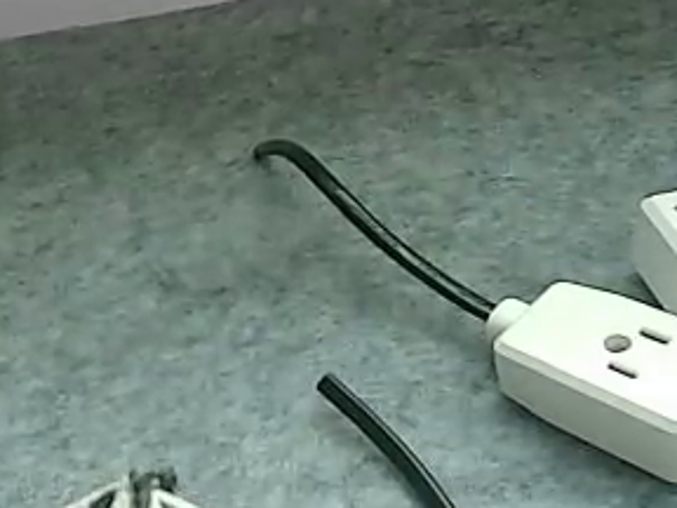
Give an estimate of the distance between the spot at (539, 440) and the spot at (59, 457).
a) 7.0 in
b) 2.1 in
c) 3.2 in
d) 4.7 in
d
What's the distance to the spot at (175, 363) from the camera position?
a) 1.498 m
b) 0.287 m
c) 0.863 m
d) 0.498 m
b
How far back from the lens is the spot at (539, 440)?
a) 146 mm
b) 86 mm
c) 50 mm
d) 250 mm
d
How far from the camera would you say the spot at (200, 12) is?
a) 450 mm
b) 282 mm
a
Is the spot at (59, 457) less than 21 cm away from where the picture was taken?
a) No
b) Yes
a
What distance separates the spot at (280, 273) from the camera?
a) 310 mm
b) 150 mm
a
